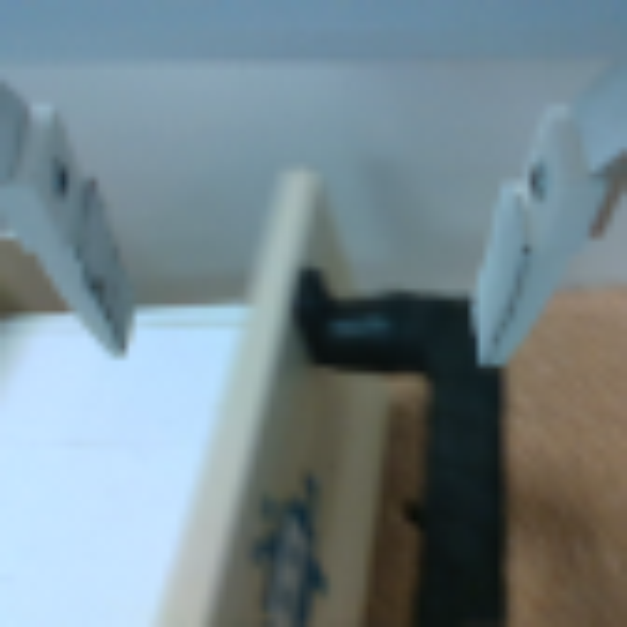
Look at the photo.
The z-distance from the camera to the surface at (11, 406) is 39.4 cm.
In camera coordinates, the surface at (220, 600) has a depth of 25.3 cm.
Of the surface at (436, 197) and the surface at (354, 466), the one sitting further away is the surface at (436, 197).
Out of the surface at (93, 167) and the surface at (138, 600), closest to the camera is the surface at (138, 600).
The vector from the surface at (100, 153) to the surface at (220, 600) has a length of 31.6 cm.
